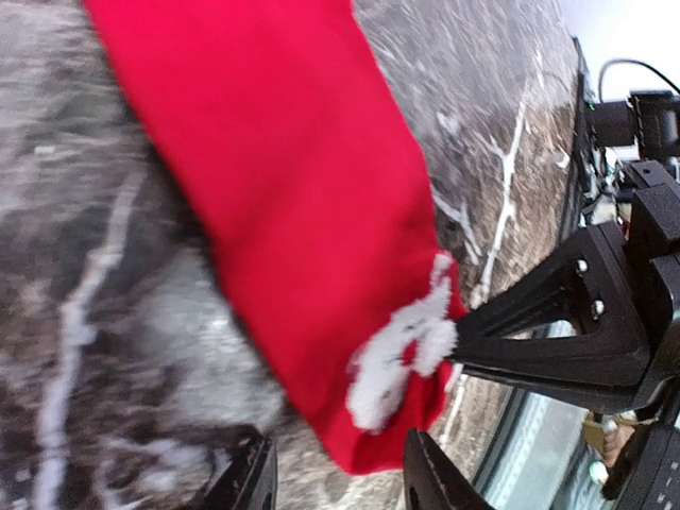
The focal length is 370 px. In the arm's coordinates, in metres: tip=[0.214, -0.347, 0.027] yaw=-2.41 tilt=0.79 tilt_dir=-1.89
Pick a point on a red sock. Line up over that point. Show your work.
Red sock: at (262, 101)
Going straight down, the gripper lands at: (304, 426)
Gap right in the image ≈ -0.013 m
Gap up in the image ≈ 0.092 m
Image right, in the arm's axes = (cos(yaw), sin(yaw)) = (cos(-2.41), sin(-2.41)) = (-0.744, -0.668)
Image up, in the arm's axes = (-sin(yaw), cos(yaw)) = (0.668, -0.744)
Move = gap right * image right + gap up * image up = -0.013 * (-0.744, -0.668) + 0.092 * (0.668, -0.744) = (0.071, -0.060) m
Target = tip + move = (0.214, -0.347) + (0.071, -0.060) = (0.285, -0.407) m
Length of the move = sqrt(0.071^2 + (-0.060)^2) = 0.093 m
Lined up already (within 0.02 m)? 0.093 >= 0.02, so no
